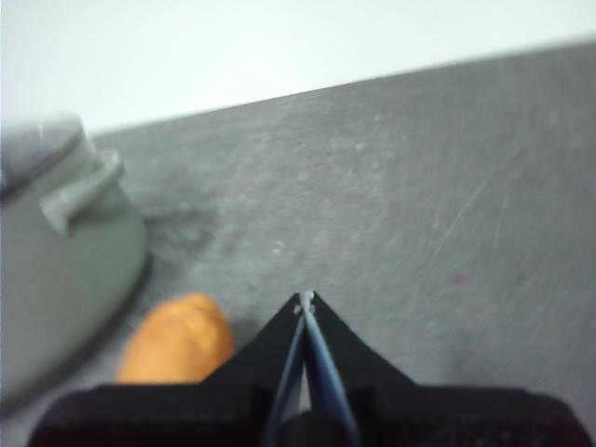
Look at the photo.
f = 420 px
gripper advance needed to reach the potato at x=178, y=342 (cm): 7.2
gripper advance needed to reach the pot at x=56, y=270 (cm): 14.6
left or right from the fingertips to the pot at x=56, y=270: left
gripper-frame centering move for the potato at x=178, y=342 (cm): 6.8 left, 6.9 down
